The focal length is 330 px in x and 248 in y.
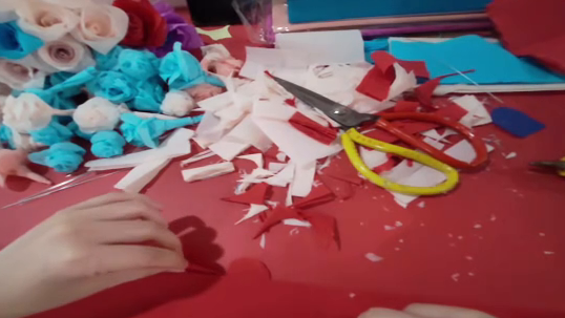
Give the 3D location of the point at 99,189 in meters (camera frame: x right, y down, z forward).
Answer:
(-0.154, 0.034, 0.260)

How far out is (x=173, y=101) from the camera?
0.299 meters

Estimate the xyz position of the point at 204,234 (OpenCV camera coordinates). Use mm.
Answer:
(-59, 76, 237)

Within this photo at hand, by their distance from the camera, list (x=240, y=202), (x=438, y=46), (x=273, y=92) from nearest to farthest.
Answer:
1. (x=240, y=202)
2. (x=273, y=92)
3. (x=438, y=46)

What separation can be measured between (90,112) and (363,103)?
232mm

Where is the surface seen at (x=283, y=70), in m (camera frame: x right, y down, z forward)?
(-0.001, -0.114, 0.338)

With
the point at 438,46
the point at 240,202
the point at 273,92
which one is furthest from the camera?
the point at 438,46

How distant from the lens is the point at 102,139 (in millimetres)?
269

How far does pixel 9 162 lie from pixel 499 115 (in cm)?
41.9

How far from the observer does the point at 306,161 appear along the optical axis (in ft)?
0.882

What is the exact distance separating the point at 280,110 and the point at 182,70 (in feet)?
0.305

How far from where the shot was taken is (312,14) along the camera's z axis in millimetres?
362

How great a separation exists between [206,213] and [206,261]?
47mm

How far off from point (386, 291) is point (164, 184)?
19.6 cm

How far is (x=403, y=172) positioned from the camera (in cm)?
26.4

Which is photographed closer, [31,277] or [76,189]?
[31,277]

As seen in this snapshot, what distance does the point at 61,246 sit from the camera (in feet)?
0.485

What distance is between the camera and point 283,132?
0.275 meters

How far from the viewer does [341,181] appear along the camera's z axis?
0.870ft

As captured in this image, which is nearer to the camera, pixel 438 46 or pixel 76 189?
pixel 76 189

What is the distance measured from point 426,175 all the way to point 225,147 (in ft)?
0.538

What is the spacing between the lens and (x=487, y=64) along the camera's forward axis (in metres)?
0.331
